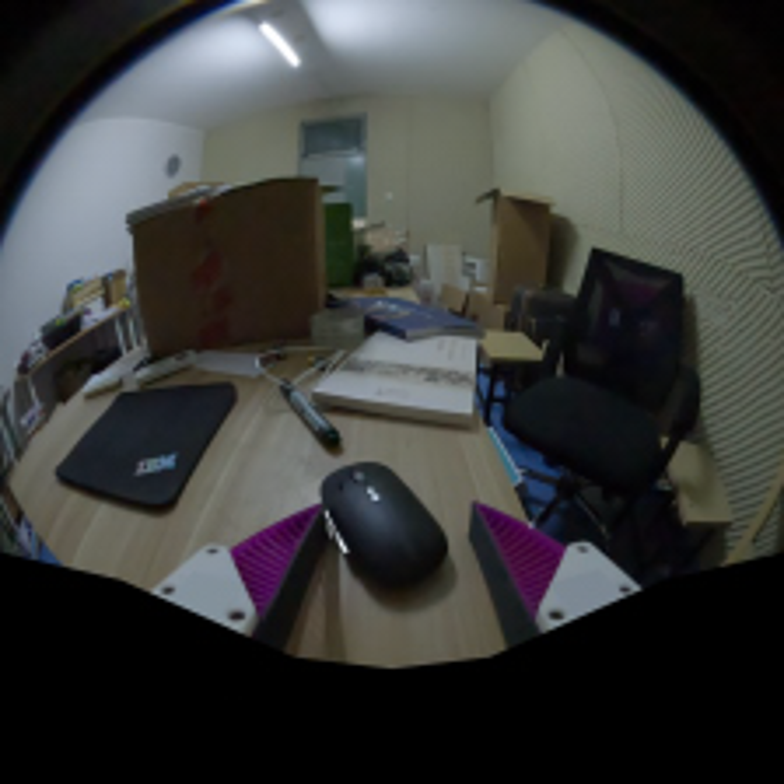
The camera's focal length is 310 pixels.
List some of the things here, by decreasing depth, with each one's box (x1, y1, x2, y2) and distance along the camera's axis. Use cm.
1. brown cardboard box: [476, 189, 553, 304], 168.5 cm
2. black office chair: [504, 287, 578, 392], 150.0 cm
3. wooden stool: [476, 329, 542, 427], 130.2 cm
4. green box: [326, 203, 357, 287], 101.9 cm
5. black office chair: [504, 248, 700, 542], 83.7 cm
6. blue book: [346, 298, 483, 340], 54.7 cm
7. brown cardboard box: [130, 178, 326, 357], 47.3 cm
8. white book: [312, 332, 476, 427], 35.9 cm
9. black computer mouse: [322, 462, 448, 588], 15.5 cm

